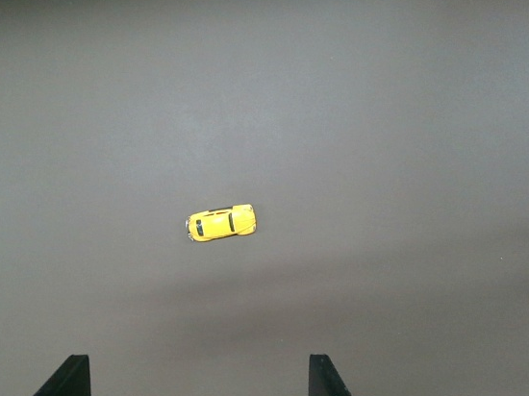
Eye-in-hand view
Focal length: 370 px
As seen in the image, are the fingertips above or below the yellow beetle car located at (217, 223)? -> below
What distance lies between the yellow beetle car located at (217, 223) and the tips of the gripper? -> 41.7 centimeters
